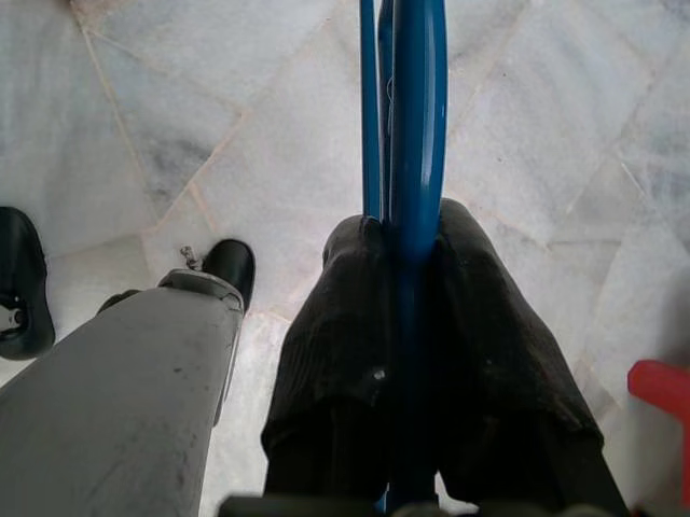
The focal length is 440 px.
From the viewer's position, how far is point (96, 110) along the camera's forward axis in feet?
1.907

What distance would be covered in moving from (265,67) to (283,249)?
0.262m

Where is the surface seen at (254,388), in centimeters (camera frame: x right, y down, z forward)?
(-13.7, 20.6, 66.0)

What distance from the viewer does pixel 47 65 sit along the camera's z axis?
569mm

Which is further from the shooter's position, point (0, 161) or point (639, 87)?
point (639, 87)

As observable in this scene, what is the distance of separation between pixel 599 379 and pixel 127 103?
0.913 m

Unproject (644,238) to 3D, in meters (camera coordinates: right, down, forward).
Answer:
(0.549, -0.025, 0.800)

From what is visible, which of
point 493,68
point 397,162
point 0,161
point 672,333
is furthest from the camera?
point 672,333

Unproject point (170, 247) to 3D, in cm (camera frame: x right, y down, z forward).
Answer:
(-24.8, -0.7, 61.9)

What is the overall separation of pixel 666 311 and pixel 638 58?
1.533ft

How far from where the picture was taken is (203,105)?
60.7 cm

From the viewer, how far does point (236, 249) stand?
0.621 metres

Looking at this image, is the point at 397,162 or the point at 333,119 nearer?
the point at 397,162

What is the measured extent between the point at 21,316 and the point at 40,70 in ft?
1.060

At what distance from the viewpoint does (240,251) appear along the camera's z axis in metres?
0.621

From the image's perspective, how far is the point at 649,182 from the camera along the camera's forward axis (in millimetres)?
793

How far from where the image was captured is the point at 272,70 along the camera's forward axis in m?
0.623

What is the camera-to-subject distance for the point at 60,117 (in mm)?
573

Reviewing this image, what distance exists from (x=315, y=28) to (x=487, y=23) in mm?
279

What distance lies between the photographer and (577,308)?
0.781 metres

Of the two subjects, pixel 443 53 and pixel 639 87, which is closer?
pixel 443 53

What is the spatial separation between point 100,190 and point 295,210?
0.267m

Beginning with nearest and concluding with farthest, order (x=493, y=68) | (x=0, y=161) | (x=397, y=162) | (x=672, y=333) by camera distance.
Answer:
(x=397, y=162)
(x=0, y=161)
(x=493, y=68)
(x=672, y=333)
